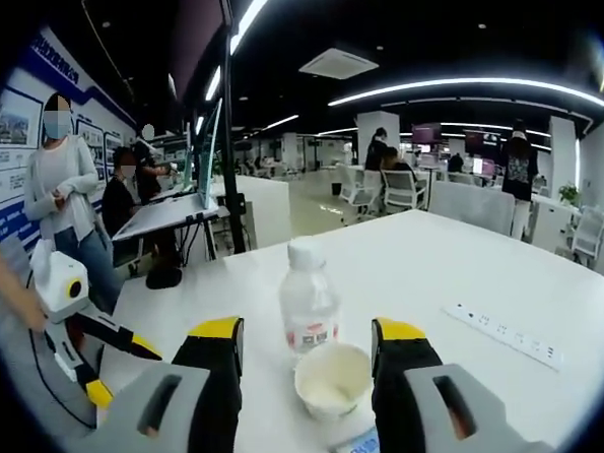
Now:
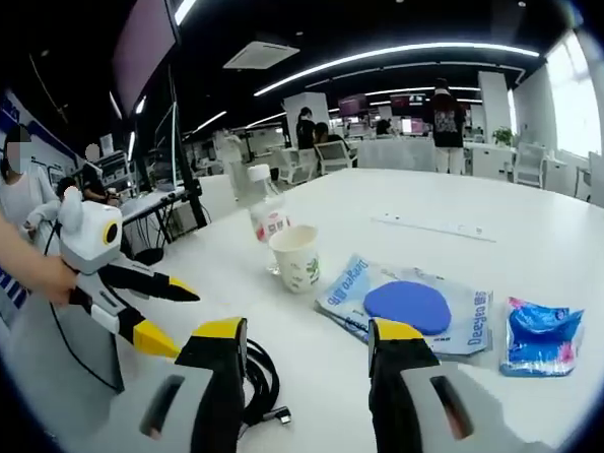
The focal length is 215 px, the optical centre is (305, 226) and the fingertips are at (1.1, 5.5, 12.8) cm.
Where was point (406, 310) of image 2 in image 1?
out of view
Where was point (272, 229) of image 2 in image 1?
[308, 341]
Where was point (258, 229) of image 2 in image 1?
[289, 332]
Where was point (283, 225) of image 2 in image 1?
[327, 337]
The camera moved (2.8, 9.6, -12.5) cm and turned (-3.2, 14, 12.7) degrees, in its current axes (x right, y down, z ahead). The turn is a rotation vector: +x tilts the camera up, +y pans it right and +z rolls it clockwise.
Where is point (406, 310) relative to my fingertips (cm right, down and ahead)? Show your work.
Same point in image 1: out of view, so can't triangulate
Depth by eye ≈ 21.6 cm
Right of the camera ≈ 11.7 cm
Down from the camera ≈ 9.7 cm
Offset = (right, down, depth) − fingertips = (11.7, 9.7, 21.6) − (1.1, 5.5, 12.8) = (10.6, 4.2, 8.8) cm
Between the fingers? no
